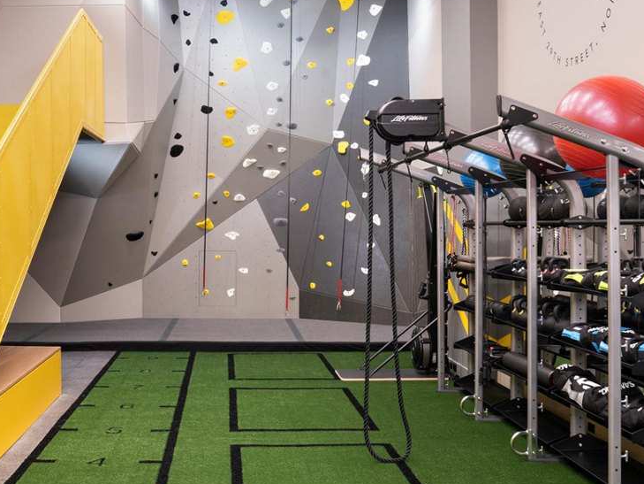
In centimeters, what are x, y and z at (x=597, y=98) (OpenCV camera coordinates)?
(143, -76, 372)

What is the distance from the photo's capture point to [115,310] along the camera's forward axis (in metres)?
9.08

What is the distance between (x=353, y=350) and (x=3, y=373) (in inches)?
170

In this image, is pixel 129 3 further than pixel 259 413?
Yes

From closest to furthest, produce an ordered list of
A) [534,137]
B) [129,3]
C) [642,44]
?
[534,137], [642,44], [129,3]

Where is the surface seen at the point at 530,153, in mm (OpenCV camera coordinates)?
(1176, -510, 3999)

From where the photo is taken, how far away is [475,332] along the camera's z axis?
16.3ft

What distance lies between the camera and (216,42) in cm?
934

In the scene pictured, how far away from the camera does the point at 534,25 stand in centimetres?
642

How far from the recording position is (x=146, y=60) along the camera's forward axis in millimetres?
9021

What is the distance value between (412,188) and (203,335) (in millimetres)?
3009

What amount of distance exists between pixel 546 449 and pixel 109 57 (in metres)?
6.94

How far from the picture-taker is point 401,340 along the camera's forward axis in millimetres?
7765

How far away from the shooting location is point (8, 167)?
413 cm

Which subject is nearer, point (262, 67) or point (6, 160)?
point (6, 160)

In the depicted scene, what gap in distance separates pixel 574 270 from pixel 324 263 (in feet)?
18.0

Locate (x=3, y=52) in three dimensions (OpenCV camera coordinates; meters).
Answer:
(-4.30, -2.56, 8.43)

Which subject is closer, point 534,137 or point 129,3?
point 534,137

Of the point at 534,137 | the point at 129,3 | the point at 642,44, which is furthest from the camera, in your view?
the point at 129,3

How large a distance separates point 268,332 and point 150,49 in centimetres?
428

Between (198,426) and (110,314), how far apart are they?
15.8ft

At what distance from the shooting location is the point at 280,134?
9.42 metres

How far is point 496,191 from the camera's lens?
5.43 meters
